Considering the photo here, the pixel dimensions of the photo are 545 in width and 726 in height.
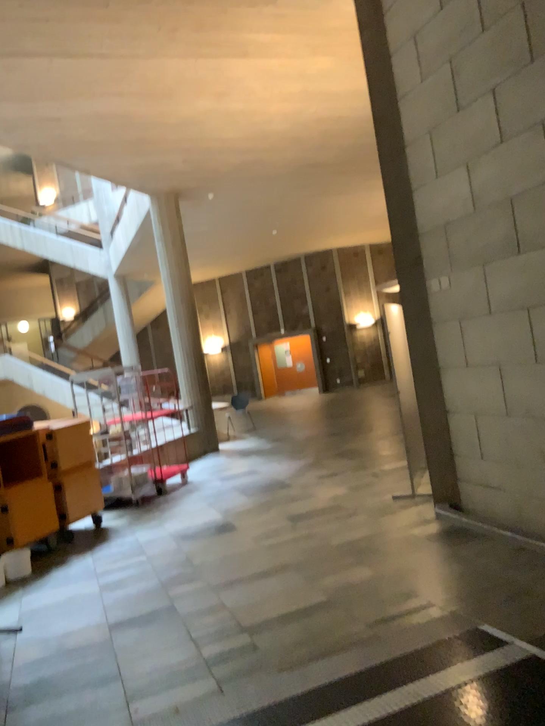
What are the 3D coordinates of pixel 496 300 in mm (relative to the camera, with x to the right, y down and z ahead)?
(1659, -448, 4531)

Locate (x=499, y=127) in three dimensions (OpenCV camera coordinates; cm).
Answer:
(157, -162, 423)

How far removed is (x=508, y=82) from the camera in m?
4.10

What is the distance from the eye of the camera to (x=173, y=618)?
4043 millimetres

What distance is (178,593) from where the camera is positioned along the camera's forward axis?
14.7 feet

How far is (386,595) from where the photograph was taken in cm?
384

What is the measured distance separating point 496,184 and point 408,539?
275 cm

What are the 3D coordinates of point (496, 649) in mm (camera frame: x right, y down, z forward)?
(1087, 1407, 2971)

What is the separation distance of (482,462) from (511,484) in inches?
13.3

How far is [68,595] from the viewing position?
188 inches

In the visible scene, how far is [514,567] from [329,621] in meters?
1.29

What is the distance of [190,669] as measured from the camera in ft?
10.9

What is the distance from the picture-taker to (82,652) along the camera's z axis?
3.75 m

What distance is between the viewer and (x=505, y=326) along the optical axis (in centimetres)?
449

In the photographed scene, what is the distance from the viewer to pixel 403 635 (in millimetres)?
3287
